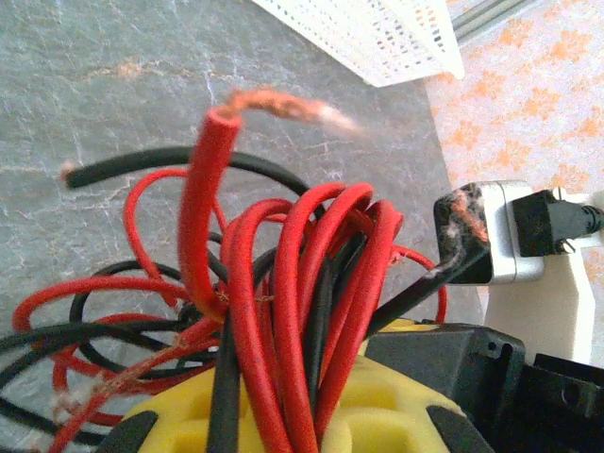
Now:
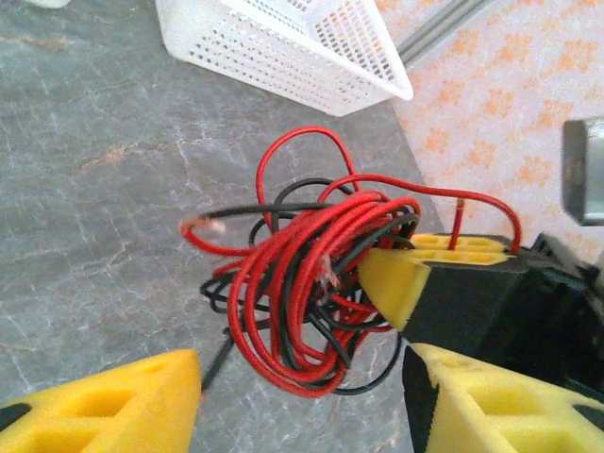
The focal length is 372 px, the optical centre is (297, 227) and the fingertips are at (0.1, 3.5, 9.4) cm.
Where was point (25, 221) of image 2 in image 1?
[6, 124]
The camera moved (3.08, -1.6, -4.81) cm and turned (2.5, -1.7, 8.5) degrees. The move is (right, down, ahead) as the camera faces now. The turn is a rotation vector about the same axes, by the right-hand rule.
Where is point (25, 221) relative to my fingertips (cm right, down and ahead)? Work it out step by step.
Same point in image 1: (6, 124)
Lens distortion: small
With the camera's turn undone = (6, 124) rotated by (-2.5, 1.7, -8.5) degrees = (15, 185)
Shift in y = 185 − 221 = -36 px
Pixels from centre = 185 − 227 = -42 px
Depth = (focal length × move down − pixels from centre × move ahead) ÷ shift = (372 × (-1.6) − (-42) × (-4.81)) ÷ (-36) = (-595.2 − 202.02) ÷ (-36) = -797.22 ÷ (-36) = 22.1 cm
Right of the camera ≈ -16.4 cm
Down from the camera ≈ -0.4 cm
From the fingertips = (right, down, depth) − fingertips = (-16.4, -0.4, 22.1) − (0.1, 3.5, 9.4) = (-16.5, -3.9, 12.7) cm
Between the fingers? no
